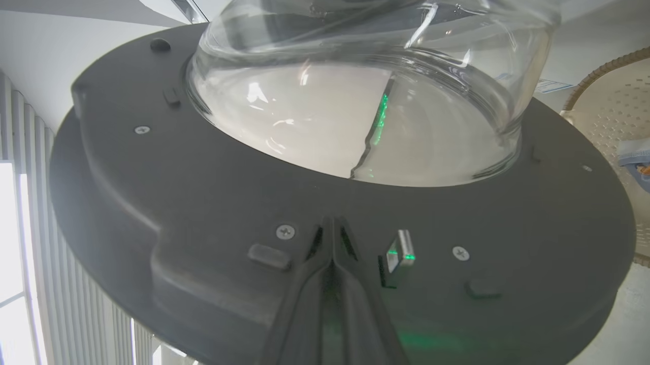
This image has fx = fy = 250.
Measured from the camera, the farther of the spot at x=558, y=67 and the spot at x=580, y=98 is the spot at x=558, y=67.
